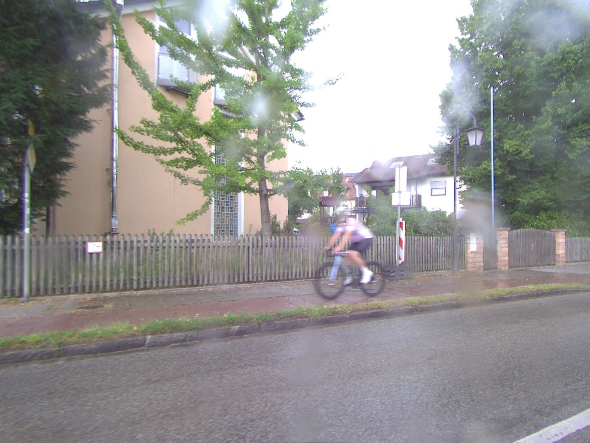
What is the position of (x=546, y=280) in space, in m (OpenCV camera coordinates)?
(6.41, 1.45, 8.92)

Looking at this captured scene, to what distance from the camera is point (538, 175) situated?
45.8 ft

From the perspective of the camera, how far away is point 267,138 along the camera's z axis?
8287 mm

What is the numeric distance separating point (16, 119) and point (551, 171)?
17.2 meters

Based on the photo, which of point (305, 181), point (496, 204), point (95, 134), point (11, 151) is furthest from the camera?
point (496, 204)

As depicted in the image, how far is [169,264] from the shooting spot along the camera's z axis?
28.3ft

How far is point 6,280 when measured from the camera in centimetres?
661

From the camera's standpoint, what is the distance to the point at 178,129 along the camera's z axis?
346 inches

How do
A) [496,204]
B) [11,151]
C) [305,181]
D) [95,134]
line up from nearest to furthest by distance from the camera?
[11,151] → [305,181] → [95,134] → [496,204]

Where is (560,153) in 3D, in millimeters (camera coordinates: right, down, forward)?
(11763, -2904, 15508)

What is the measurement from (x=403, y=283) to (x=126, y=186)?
976 cm

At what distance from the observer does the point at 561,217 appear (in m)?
14.7

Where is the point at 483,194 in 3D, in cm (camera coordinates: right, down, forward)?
(822, -114, 1544)

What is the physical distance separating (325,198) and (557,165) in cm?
1528

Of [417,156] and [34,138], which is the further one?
[417,156]

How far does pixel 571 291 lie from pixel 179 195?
511 inches

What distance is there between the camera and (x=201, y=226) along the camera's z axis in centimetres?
1531

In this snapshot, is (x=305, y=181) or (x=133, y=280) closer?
(x=133, y=280)

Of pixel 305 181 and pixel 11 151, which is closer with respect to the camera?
pixel 11 151

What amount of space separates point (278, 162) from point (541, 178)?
11.9 m

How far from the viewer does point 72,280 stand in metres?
6.57

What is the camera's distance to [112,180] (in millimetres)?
12527

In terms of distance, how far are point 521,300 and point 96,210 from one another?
12.3 metres
